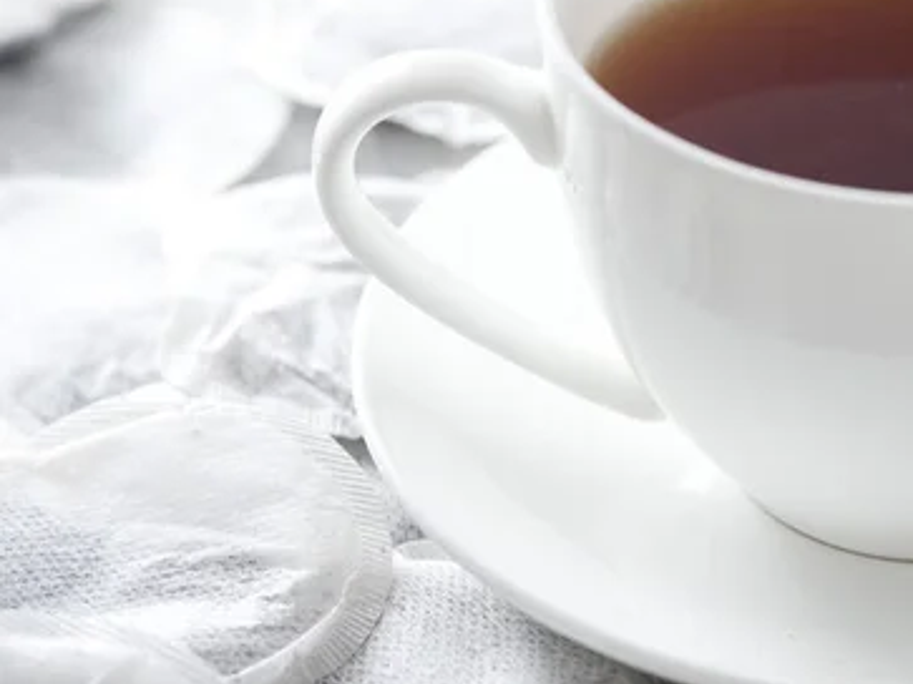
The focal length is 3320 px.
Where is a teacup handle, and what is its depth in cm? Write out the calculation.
Location: (423, 270)
Endpoints: (368, 66), (640, 418)
Apparent size = sqrt((640 - 368)^2 + (418 - 66)^2) = 445 px
Real size: about 5.3 cm
Distance = focal length * real size / apparent size = 3320 * 5.3 / 445 = 39.5 cm
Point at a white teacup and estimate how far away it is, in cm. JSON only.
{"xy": [851, 280], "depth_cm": 35.9}
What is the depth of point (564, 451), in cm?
40.8
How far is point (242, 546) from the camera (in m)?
0.406
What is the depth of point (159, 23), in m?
0.532
